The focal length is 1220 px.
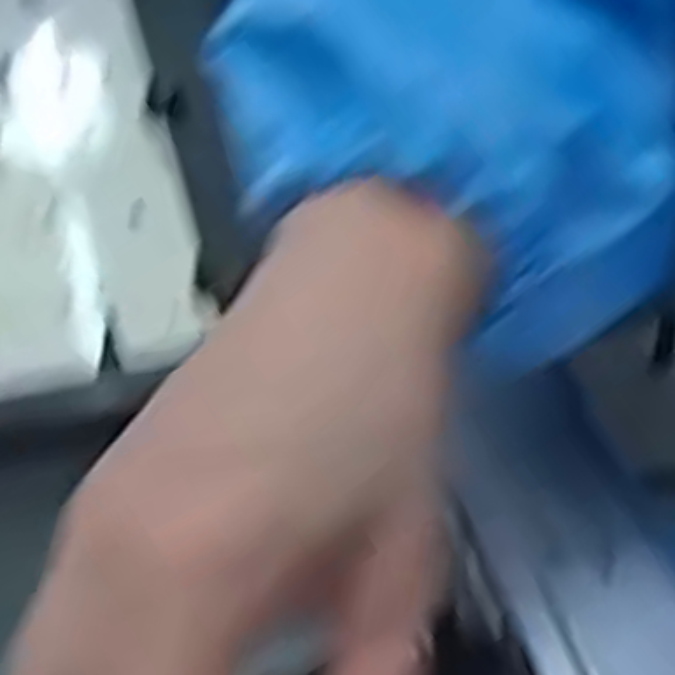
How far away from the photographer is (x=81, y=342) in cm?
40.3

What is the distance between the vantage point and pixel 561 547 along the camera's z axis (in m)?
0.334

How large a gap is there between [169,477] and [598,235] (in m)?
0.115

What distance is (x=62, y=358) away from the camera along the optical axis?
401mm

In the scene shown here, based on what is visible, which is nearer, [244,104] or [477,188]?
[477,188]

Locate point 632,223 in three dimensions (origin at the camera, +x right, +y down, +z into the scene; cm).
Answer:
(6.6, -2.6, 28.5)

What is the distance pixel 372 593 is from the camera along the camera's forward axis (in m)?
0.244

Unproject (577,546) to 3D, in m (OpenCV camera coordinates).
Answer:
(0.064, 0.056, 0.336)

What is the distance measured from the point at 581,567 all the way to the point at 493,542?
0.92 inches

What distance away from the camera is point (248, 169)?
0.299 metres

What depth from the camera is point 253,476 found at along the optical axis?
0.230 metres

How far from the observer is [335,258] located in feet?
0.894

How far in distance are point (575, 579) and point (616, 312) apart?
0.248ft

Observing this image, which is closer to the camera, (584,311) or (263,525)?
(263,525)

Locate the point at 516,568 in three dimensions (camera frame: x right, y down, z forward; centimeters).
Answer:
(4.7, 6.1, 32.9)

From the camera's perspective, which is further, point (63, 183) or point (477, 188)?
point (63, 183)

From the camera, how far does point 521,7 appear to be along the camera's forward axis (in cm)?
29.9

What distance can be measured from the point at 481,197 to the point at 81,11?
37.3cm

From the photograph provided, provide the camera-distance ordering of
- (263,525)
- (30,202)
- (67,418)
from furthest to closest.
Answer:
1. (30,202)
2. (67,418)
3. (263,525)

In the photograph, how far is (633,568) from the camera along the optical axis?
1.087ft

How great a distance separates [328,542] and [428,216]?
77mm

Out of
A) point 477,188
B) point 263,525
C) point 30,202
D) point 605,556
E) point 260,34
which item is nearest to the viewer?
point 263,525

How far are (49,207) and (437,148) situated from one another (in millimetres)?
238
